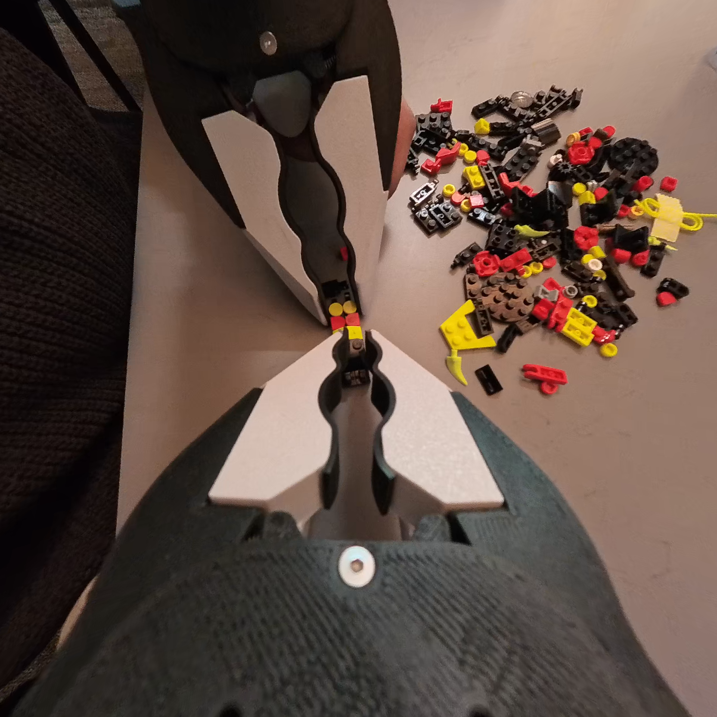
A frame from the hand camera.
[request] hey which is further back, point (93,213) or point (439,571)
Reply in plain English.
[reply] Out of point (93,213) and point (439,571), the one further from the camera is point (93,213).
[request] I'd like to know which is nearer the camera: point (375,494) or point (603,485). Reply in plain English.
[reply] When point (375,494) and point (603,485) are compared by distance to the camera, the closer is point (375,494).
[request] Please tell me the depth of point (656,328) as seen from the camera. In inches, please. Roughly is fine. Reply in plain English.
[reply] From the viewpoint of this photo, point (656,328) is 7 inches away.
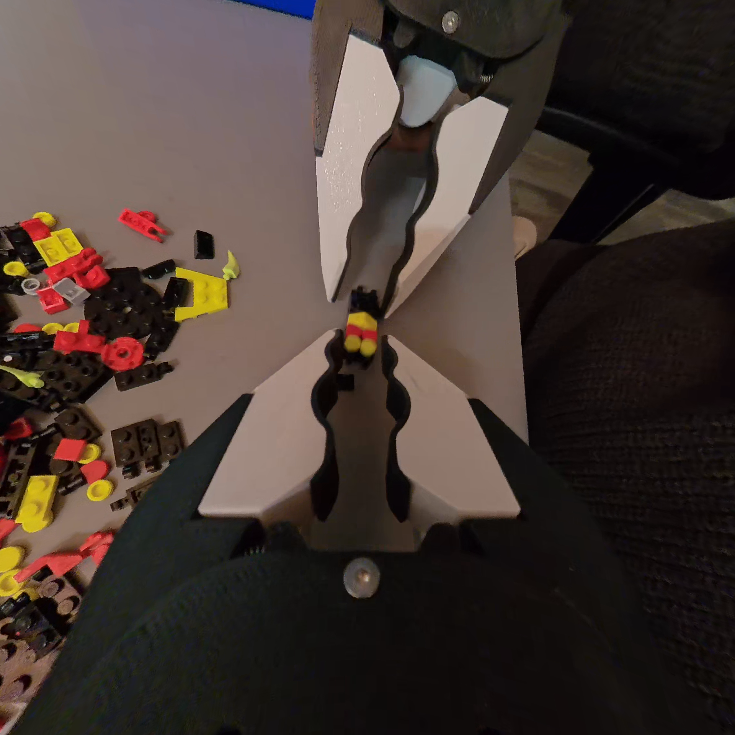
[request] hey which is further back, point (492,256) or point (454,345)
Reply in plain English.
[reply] Out of point (492,256) and point (454,345), the one further from the camera is point (492,256).
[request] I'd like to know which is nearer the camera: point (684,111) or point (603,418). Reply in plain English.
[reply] When point (684,111) and point (603,418) are compared by distance to the camera, the closer is point (603,418).
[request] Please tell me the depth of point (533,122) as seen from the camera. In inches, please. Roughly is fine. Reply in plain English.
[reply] From the viewpoint of this photo, point (533,122) is 5 inches away.
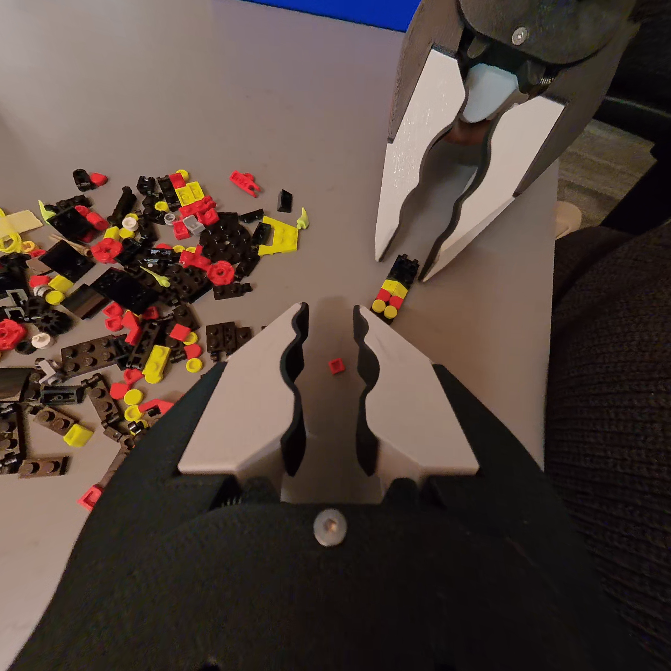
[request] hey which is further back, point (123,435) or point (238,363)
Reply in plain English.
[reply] Out of point (123,435) and point (238,363), the one further from the camera is point (123,435).
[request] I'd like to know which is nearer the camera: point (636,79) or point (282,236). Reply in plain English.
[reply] When point (636,79) and point (282,236) are compared by distance to the camera, the closer is point (282,236).
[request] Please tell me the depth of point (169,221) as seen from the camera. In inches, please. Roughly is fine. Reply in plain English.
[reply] From the viewpoint of this photo, point (169,221) is 7 inches away.
